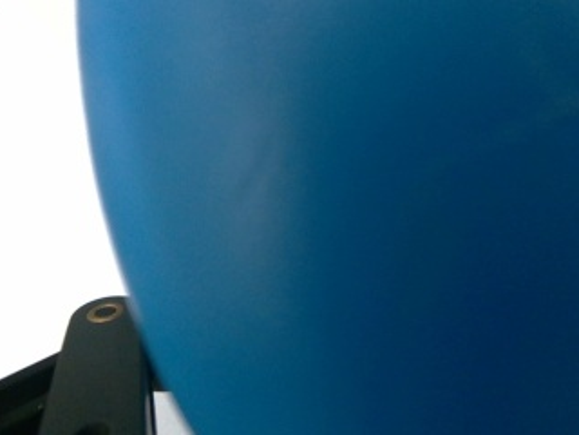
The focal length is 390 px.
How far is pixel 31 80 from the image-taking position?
0.929 ft

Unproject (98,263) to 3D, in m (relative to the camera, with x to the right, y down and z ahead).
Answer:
(-0.094, 0.023, 0.193)

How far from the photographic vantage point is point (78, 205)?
0.215m

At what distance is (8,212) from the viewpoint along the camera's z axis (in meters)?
0.211

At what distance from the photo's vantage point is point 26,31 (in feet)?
1.064

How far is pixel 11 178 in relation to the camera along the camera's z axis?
8.92 inches

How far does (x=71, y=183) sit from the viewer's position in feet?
0.735

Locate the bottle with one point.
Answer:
(389, 209)

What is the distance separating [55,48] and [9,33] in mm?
51

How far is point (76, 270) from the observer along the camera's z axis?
190 millimetres

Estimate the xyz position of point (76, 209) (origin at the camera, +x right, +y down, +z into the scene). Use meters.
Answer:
(-0.116, -0.004, 0.213)

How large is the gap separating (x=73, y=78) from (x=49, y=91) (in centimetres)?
2.0

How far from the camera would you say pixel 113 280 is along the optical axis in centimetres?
18.8

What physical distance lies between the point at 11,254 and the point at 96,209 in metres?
0.045

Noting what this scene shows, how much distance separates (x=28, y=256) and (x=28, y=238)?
12mm
